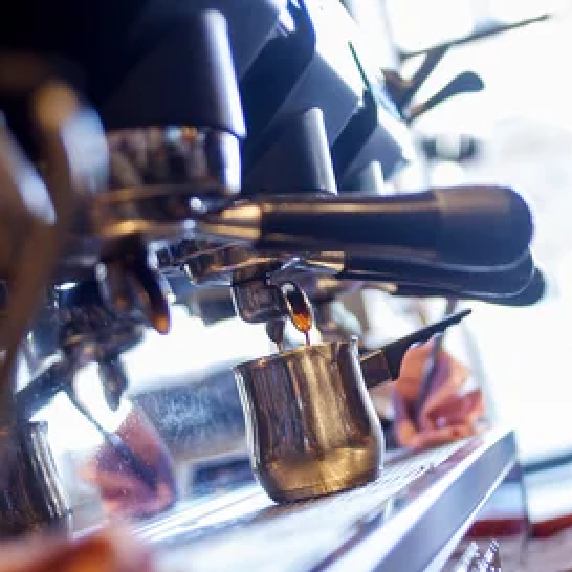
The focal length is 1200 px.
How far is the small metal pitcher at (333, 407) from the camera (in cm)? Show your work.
Opposite edges: (235, 367), (465, 317)
Real size ≈ 15.5 cm
Size in pixels = √((465 − 235)² + (367 − 317)²) = 235 px
Distance = focal length × real size / size in pixels = 1200 × 15.5 / 235 = 79.1 cm
